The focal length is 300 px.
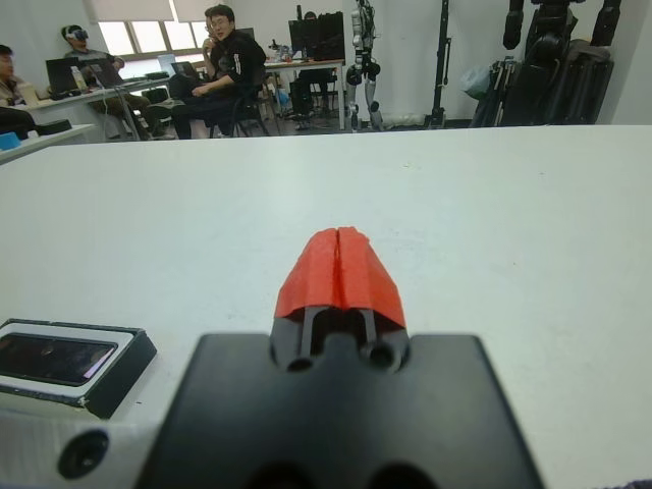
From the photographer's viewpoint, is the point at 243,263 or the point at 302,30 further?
the point at 302,30

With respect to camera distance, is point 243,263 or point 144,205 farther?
point 144,205

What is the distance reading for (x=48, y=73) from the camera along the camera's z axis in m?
2.62

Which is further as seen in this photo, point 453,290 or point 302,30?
point 302,30

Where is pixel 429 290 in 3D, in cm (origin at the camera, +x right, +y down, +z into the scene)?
(6.8, 2.0, 22.2)

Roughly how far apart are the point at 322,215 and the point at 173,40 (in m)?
5.11

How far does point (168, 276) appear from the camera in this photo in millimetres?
262

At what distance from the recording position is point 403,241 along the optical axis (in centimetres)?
28.1

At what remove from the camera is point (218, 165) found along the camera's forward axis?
552mm

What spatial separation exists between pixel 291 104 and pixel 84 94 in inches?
82.66

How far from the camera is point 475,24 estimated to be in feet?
9.40

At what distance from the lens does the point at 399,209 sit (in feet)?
1.11

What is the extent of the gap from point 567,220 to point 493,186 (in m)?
0.10

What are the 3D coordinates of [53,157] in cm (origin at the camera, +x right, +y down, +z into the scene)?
(-70.3, -26.5, 74.1)

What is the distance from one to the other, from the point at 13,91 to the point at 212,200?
334.3cm

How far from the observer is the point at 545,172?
402mm

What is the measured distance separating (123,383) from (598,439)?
0.23 m

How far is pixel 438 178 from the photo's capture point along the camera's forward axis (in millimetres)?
412

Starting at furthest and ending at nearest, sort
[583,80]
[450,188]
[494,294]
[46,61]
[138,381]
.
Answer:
[46,61], [583,80], [450,188], [494,294], [138,381]

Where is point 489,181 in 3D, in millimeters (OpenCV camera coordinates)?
(198, -106, 391)

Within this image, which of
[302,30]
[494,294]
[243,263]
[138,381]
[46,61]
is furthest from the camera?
[302,30]

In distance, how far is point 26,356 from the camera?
169 millimetres

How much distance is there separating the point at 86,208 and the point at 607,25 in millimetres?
2299
